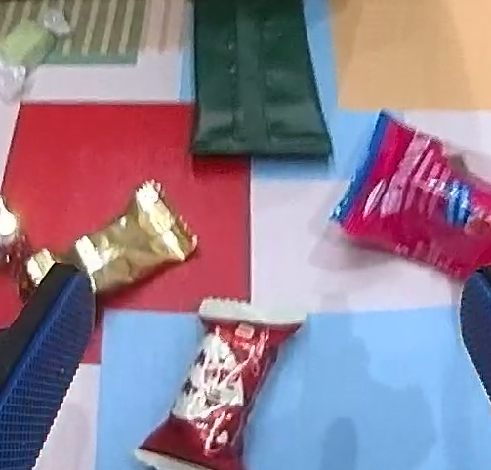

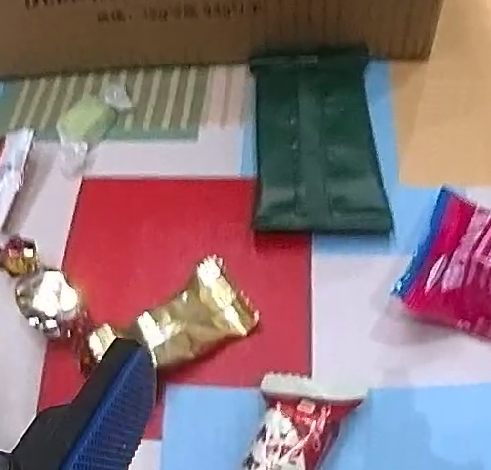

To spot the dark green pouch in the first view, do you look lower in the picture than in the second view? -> no
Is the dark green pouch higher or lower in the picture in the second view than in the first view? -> lower
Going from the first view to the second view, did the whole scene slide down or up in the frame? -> down
